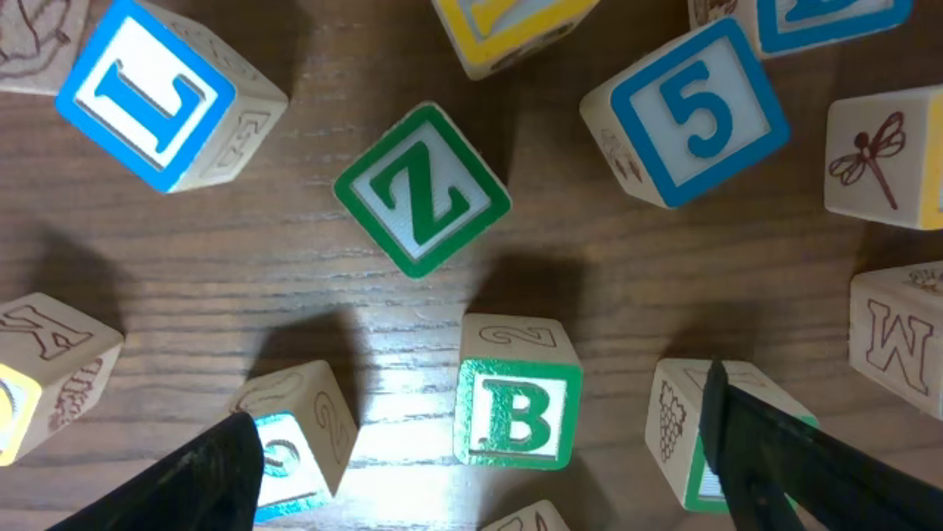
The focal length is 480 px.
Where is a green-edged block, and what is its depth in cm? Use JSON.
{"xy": [420, 191], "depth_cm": 10.5}
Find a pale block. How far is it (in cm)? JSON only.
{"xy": [682, 117], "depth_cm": 10.0}
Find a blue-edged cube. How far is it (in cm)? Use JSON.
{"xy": [165, 96], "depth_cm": 10.0}
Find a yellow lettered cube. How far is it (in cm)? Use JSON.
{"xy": [498, 30], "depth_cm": 9.6}
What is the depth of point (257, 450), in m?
0.089
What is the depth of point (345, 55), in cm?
12.6
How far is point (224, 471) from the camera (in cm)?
7.7
